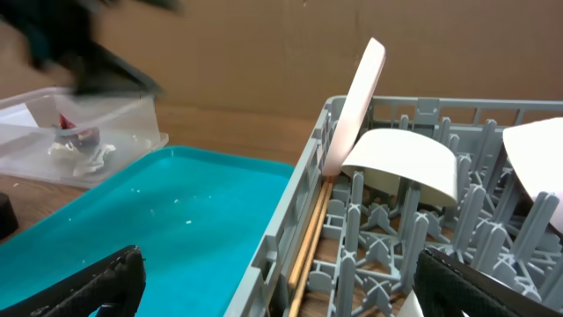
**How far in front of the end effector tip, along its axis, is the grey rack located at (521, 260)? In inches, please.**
Close to 5.2 inches.

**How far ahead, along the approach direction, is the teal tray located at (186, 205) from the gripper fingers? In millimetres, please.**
Approximately 263 millimetres.

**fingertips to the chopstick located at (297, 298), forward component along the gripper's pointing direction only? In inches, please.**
Close to 3.7 inches.

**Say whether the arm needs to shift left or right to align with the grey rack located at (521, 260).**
Right!

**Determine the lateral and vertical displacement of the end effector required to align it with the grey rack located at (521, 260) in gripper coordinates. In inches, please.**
It's 9.0 inches right and 5.0 inches down in the gripper's frame.

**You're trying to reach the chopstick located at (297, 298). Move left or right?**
Confirmed: right.

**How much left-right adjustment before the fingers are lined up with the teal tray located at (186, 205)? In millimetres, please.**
131 millimetres left, more or less.

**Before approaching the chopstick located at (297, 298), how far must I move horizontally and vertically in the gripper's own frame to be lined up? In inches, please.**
To line the gripper up with the chopstick located at (297, 298) in its own frame, it should move 0.6 inches right and 5.2 inches down.

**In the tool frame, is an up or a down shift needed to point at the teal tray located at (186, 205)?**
You'd move down.

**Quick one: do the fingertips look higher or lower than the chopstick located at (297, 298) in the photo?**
In the photo, the fingertips appear higher than the chopstick located at (297, 298).

